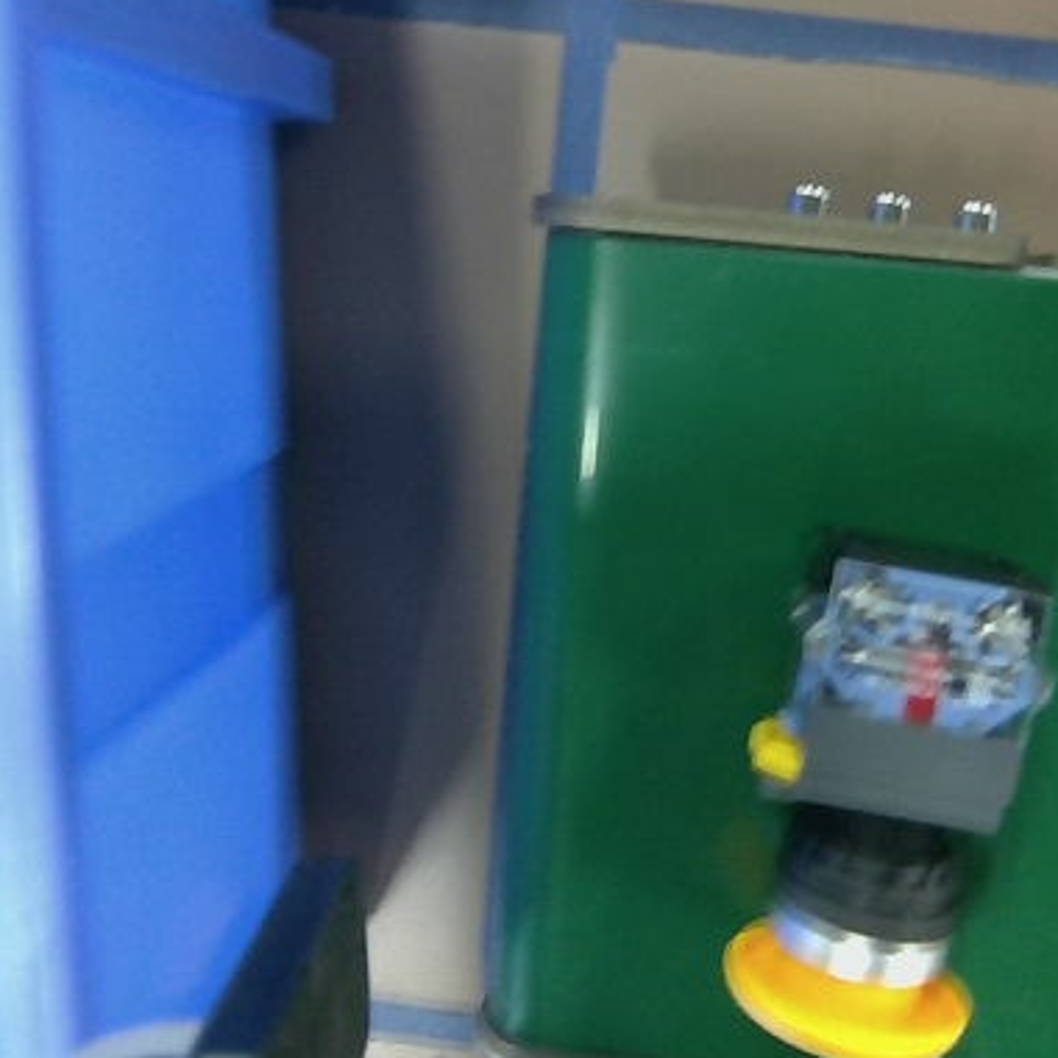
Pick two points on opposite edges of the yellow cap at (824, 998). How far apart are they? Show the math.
Physical size ≈ 4.3 cm
Edges: (726, 971), (959, 1037)
Size in the image = √((959 − 726)² + (1037 − 971)²) = 242 px
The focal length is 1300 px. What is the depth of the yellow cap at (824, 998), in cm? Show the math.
Depth = focal length × physical size ÷ size in the image = 1300 × 4.3 ÷ 242 = 23.1 cm
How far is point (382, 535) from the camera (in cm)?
29.9
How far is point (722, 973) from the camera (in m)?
0.24
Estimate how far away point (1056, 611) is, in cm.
22.8
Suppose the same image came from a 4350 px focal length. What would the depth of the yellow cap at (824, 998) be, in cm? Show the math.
Depth = focal length × physical size ÷ size in the image = 4350 × 4.3 ÷ 242 = 77.3 cm
